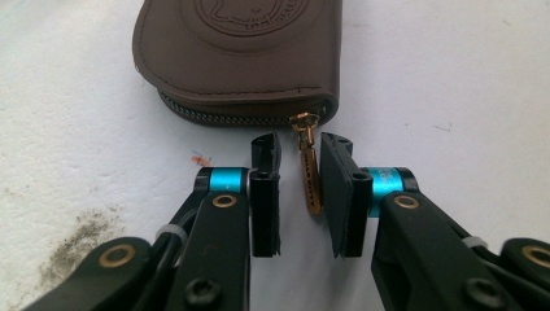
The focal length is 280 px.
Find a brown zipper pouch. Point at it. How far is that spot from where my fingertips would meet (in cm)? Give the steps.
Where the fingertips would meet: at (299, 174), depth ≈ 11.4 cm
Brown zipper pouch: at (238, 57), depth ≈ 10.6 cm
Ahead = object depth - fingertip depth = 10.6 - 11.4 = -0.8 cm
Right of the fingertips ≈ -2.4 cm
Down from the fingertips ≈ -4.4 cm
Straight-line distance = sqrt(ahead^2 + right^2 + down^2) = sqrt((-0.8)^2 + (-2.4)^2 + (-4.4)^2) = 5.1 cm
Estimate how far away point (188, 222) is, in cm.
7.4
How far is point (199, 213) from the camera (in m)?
0.068
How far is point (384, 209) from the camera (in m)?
0.070
